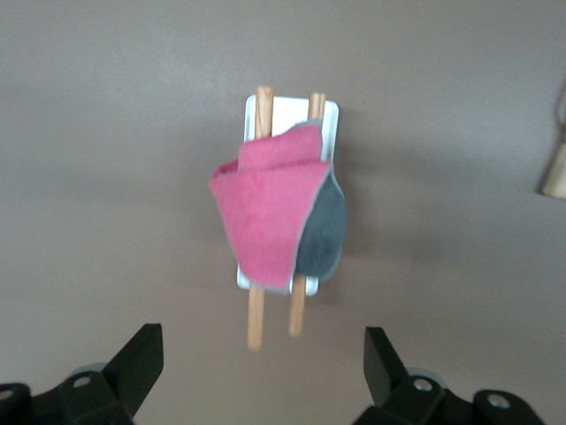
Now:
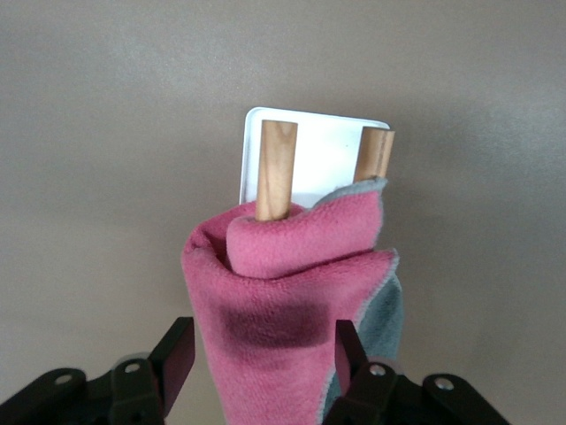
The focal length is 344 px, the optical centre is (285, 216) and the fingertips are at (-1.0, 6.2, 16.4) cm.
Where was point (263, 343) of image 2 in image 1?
[259, 207]
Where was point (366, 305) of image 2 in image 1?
[316, 192]
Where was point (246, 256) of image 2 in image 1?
[250, 158]
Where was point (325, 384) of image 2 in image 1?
[296, 242]
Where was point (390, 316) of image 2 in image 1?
[335, 211]
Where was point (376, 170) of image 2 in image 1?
[317, 115]
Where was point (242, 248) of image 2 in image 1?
[247, 153]
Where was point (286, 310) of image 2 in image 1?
[272, 187]
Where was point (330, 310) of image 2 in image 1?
[297, 189]
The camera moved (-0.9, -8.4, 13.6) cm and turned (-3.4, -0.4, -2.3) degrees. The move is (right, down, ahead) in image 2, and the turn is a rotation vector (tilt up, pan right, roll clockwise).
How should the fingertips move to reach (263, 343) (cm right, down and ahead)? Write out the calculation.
Match in image 1: (259, 207)
Lens distortion: small
Without the rotation = (259, 207) rotated by (3.4, 0.4, 2.3) degrees = (262, 186)
Parallax in y = 186 - 343 = -157 px
Pixels from centre = 186 - 216 = -30 px
Depth = (focal length * move down - pixels from centre * move ahead) / parallax = (344 * (-8.4) - (-30) * 13.6) / (-157) = (-2889.6 - (-408)) / (-157) = -2481.6 / (-157) = 15.8 cm
Right of the camera = (x - centre x) * depth / focal length = (263 - 285) * 15.8 / 344 = -1.0 cm
Down from the camera = (y - centre y) * depth / focal length = (343 - 216) * 15.8 / 344 = 5.8 cm
From the fingertips = (right, down, depth) - fingertips = (-1.0, 5.8, 15.8) - (-1.0, 6.2, 16.4) = (0.0, -0.4, -0.6) cm
Between the fingers? yes
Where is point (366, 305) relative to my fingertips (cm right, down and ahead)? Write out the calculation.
Match in image 1: (316, 192)
Lens distortion: small
Without the rotation = (316, 192) rotated by (3.4, 0.4, 2.3) degrees = (320, 173)
Parallax in y = 173 - 305 = -132 px
Pixels from centre = 173 - 216 = -43 px
Depth = (focal length * move down - pixels from centre * move ahead) / parallax = (344 * (-8.4) - (-43) * 13.6) / (-132) = (-2889.6 - (-584.8)) / (-132) = -2304.8 / (-132) = 17.5 cm
Right of the camera = (x - centre x) * depth / focal length = (366 - 285) * 17.5 / 344 = 4.1 cm
Down from the camera = (y - centre y) * depth / focal length = (305 - 216) * 17.5 / 344 = 4.5 cm
From the fingertips = (right, down, depth) - fingertips = (4.1, 4.5, 17.5) - (-1.0, 6.2, 16.4) = (5.1, -1.7, 1.1) cm
Between the fingers? no
